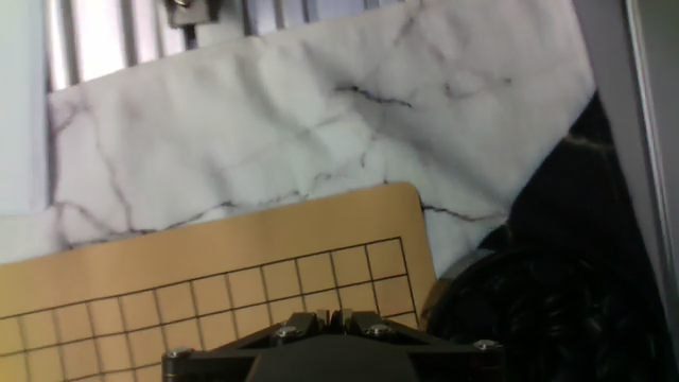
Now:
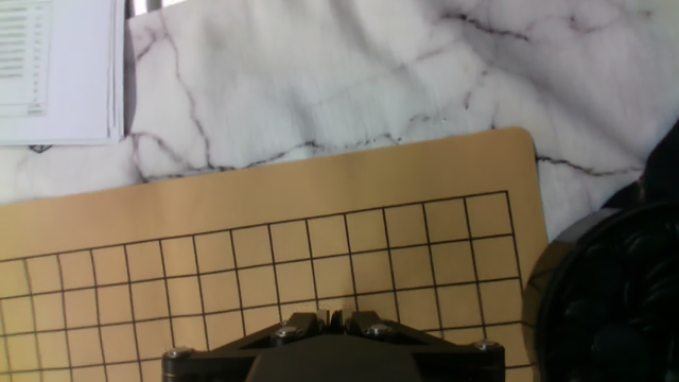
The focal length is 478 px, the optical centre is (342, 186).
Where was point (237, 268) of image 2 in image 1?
[162, 324]
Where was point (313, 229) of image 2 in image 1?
[233, 282]
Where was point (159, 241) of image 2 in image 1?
[86, 303]
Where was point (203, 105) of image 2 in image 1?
[123, 173]
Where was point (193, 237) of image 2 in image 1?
[118, 297]
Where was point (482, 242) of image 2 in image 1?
[382, 283]
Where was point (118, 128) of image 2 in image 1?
[42, 199]
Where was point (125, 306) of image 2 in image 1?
[56, 366]
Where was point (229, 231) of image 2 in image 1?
[153, 290]
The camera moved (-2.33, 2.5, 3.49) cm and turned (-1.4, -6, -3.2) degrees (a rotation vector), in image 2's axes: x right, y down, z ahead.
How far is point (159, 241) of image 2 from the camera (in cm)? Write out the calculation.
In image 1: (86, 303)
Lens distortion: small
Corrected for the turn = (86, 303) rotated by (1.4, 6, 3.2) degrees = (143, 273)
Parallax in y = 273 - 241 = 32 px
Pixels from centre = 273 - 186 = 87 px
Depth = (focal length * move down - pixels from centre * move ahead) / parallax = (478 * 2.5 - 87 * 3.49) / 32 = (1195 - 303.63) / 32 = 891.37 / 32 = 27.9 cm
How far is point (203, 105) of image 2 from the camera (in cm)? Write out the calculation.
In image 1: (123, 173)
Lens distortion: small
Corrected for the turn = (123, 173) rotated by (1.4, 6, 3.2) degrees = (182, 152)
Parallax in y = 152 - 105 = 47 px
Pixels from centre = 152 - 186 = -34 px
Depth = (focal length * move down - pixels from centre * move ahead) / parallax = (478 * 2.5 - (-34) * 3.49) / 47 = (1195 - (-118.66)) / 47 = 1313.66 / 47 = 28.0 cm
